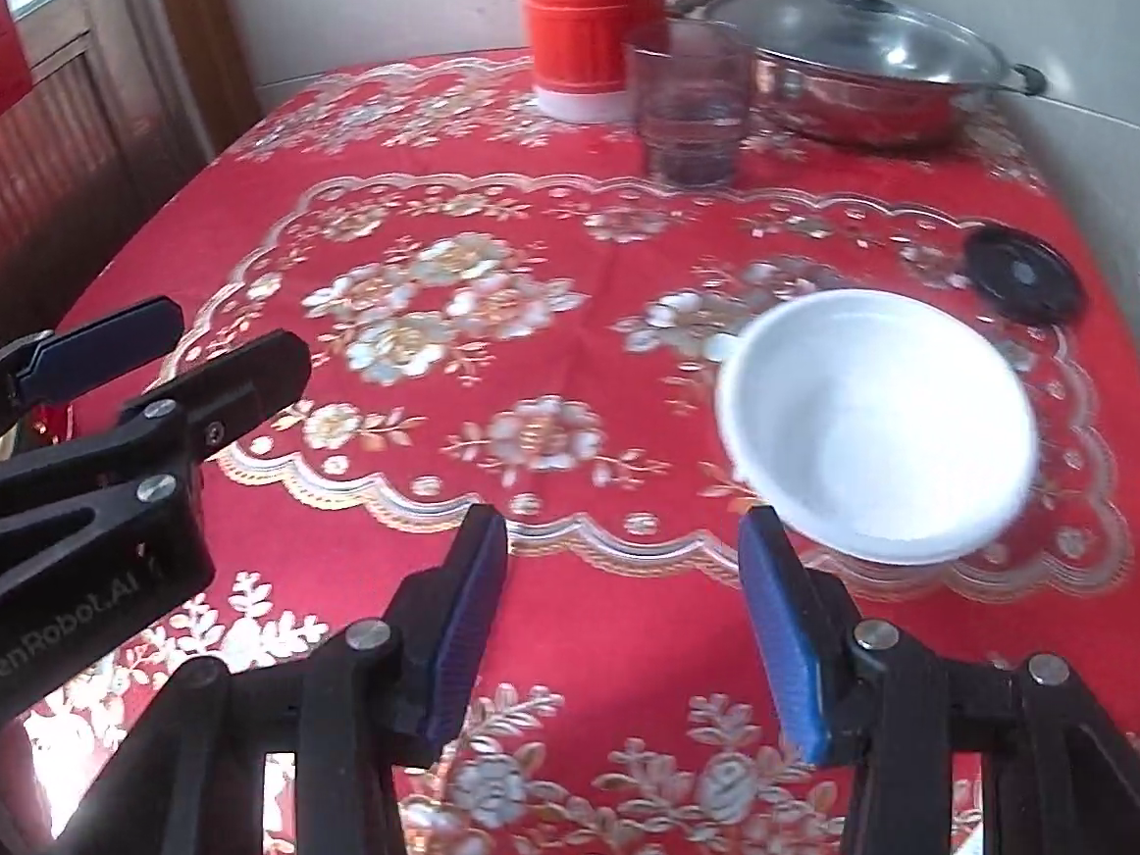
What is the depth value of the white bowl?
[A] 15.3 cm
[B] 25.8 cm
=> [B] 25.8 cm
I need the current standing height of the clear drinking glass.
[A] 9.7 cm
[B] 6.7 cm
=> [A] 9.7 cm
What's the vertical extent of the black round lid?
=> 1.5 cm
